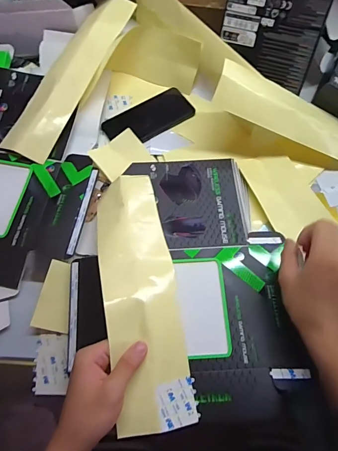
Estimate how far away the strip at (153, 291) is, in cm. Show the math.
Opposite edges: (121, 176), (158, 433)
Actual span ≈ 32.7 cm
Apparent span = √((158 − 121)² + (433 − 176)²) = 260 px
Focal length ≈ 340 px
Depth = focal length × actual span / apparent span = 340 × 32.7 / 260 = 42.8 cm
